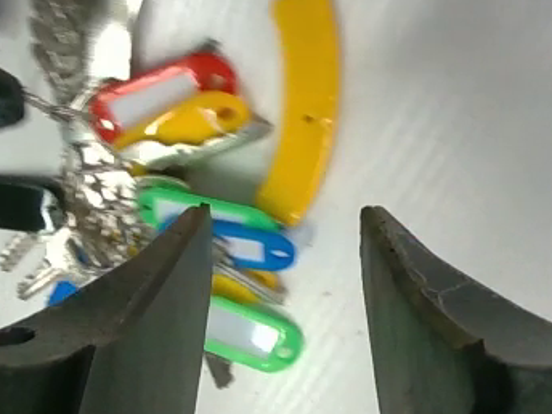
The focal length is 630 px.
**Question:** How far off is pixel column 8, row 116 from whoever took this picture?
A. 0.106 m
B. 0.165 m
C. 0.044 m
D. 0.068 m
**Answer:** B

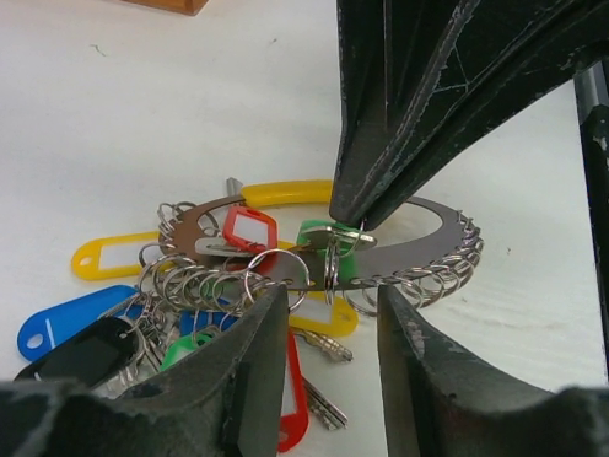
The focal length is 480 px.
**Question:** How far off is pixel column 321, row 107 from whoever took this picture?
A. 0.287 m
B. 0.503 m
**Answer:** A

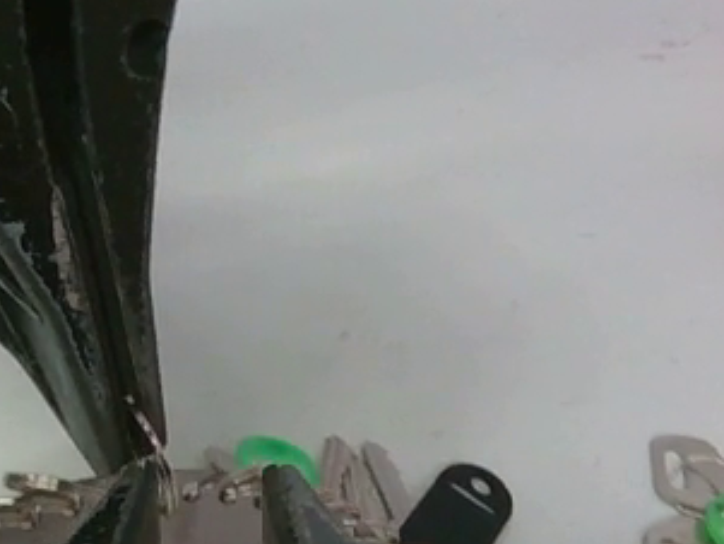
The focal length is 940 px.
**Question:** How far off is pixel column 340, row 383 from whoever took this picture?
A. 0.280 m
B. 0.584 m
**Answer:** A

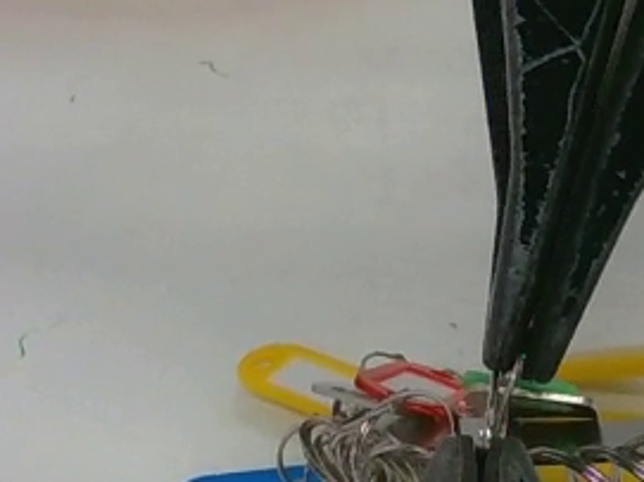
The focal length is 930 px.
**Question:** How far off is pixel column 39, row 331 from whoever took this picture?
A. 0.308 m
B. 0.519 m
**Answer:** A

